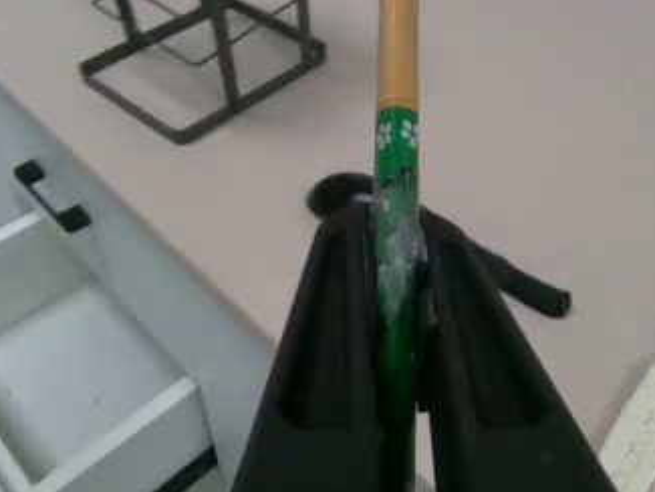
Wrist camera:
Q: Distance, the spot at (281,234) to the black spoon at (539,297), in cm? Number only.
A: 14.6
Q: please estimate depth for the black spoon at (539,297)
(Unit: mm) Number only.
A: 345
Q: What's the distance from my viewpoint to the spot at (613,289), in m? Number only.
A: 0.358
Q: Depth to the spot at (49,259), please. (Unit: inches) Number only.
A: 30.9
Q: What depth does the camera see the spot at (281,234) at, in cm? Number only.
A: 37.6
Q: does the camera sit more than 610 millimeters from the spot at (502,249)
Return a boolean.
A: false
